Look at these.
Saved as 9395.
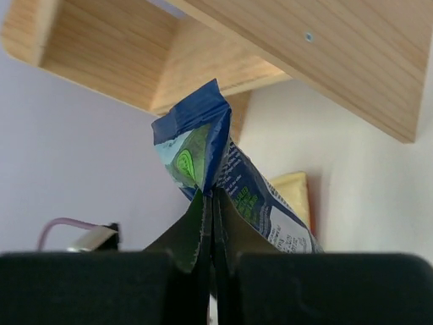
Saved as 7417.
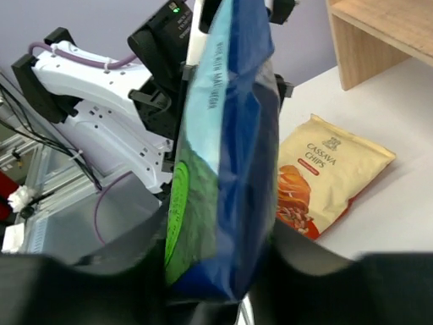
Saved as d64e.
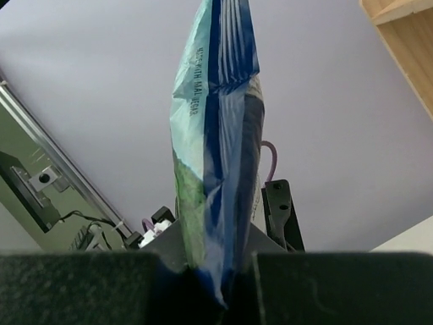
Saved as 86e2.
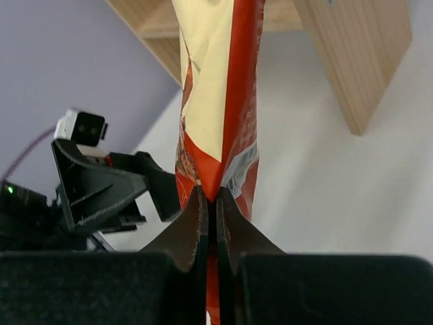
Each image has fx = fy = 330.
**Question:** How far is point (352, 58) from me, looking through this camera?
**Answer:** 42 cm

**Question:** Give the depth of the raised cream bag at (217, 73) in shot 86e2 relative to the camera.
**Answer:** 11 cm

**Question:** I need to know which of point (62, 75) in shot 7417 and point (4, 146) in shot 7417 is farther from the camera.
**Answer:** Point (4, 146) in shot 7417

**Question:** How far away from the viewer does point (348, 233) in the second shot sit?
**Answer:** 55 cm

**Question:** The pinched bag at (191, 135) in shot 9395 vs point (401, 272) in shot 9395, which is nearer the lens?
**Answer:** Point (401, 272) in shot 9395

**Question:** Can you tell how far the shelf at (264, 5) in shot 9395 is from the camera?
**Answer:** 28 cm

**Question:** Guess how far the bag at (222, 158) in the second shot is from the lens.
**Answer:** 7 cm

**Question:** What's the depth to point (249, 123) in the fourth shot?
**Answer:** 13 cm

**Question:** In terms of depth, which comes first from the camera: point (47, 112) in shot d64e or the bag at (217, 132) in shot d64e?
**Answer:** The bag at (217, 132) in shot d64e

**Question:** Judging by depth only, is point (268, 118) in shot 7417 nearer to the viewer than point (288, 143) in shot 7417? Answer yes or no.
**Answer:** Yes

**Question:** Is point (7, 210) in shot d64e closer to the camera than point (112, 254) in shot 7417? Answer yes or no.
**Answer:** No

